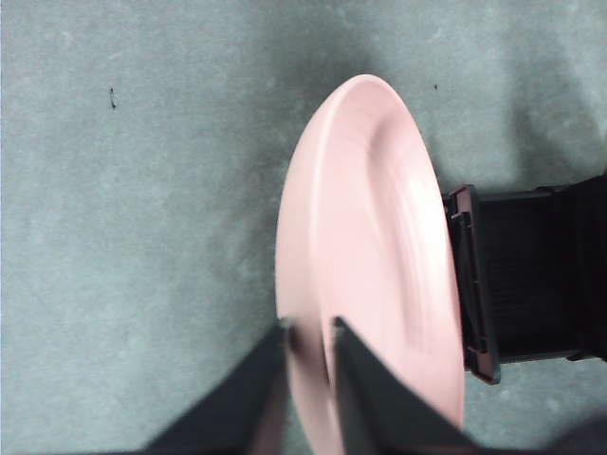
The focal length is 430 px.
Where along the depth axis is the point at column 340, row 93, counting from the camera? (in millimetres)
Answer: about 172 millimetres
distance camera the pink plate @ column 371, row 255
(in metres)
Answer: about 0.204 metres
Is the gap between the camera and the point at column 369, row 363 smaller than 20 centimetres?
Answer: yes
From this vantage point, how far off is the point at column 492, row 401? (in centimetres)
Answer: about 29.5 centimetres
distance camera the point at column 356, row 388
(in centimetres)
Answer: about 8.6 centimetres
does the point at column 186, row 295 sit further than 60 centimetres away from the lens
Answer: no
